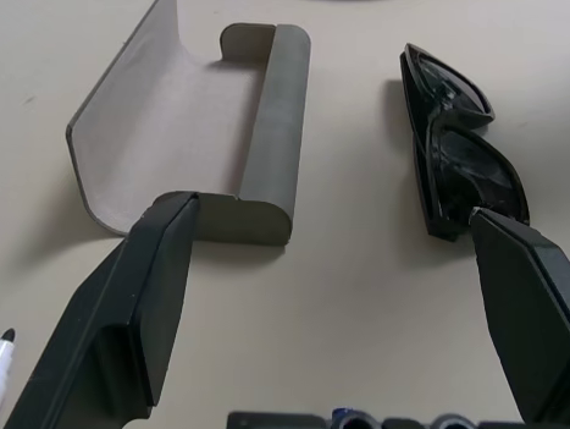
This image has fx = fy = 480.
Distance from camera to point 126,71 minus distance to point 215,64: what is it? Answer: -3.4 inches
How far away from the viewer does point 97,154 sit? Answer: 8.1 inches
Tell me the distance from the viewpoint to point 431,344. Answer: 7.1 inches
